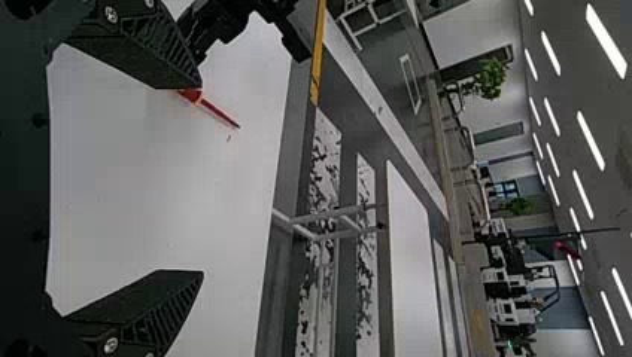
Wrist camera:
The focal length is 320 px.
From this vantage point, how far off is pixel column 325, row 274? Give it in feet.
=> 7.0 feet
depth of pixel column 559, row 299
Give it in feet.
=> 29.9 feet
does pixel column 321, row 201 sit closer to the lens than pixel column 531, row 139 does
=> yes
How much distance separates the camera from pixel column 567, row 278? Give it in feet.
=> 29.6 feet
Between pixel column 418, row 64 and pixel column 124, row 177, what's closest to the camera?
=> pixel column 124, row 177
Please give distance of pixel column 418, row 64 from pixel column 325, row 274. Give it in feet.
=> 21.7 feet
